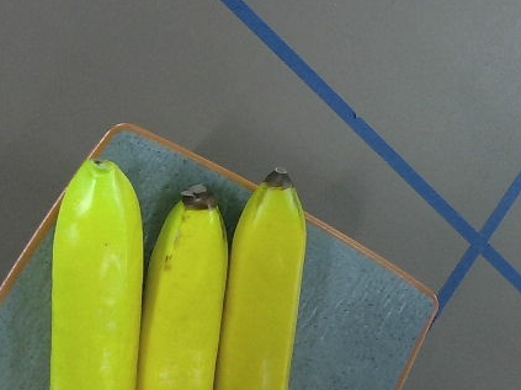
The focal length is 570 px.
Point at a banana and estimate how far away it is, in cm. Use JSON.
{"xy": [267, 244], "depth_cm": 27.6}
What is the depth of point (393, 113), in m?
0.394
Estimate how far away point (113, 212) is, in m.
0.246
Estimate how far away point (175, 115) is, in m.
0.342
